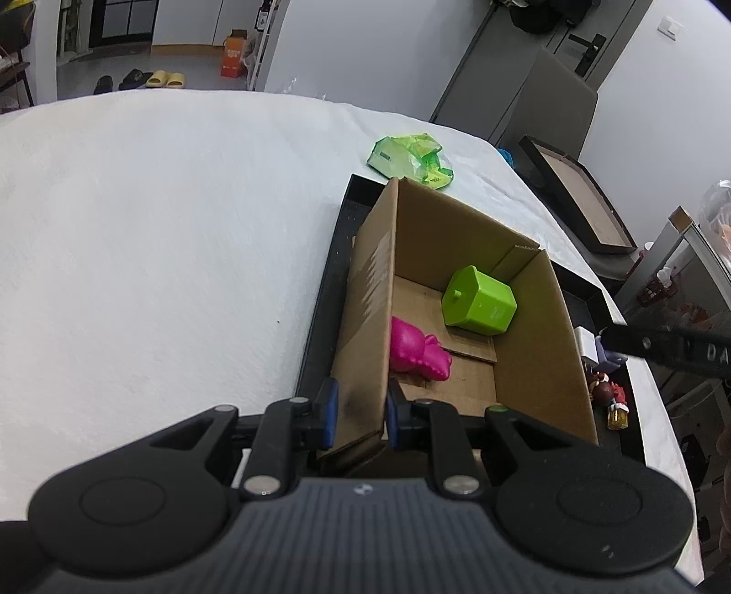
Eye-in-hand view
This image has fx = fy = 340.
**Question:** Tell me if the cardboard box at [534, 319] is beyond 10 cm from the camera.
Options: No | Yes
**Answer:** Yes

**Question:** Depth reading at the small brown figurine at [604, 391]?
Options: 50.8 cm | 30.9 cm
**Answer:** 30.9 cm

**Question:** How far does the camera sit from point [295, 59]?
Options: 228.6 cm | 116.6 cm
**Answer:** 116.6 cm

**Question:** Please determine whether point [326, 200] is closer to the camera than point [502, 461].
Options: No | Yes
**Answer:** No

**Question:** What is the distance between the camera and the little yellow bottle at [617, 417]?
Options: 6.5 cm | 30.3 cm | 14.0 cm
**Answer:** 30.3 cm

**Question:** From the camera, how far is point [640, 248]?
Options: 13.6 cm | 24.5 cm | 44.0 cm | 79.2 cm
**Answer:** 79.2 cm

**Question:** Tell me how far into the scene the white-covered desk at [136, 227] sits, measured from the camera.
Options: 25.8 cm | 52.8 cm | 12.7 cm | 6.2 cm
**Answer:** 25.8 cm

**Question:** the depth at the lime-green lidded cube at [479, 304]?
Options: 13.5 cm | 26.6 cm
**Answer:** 26.6 cm

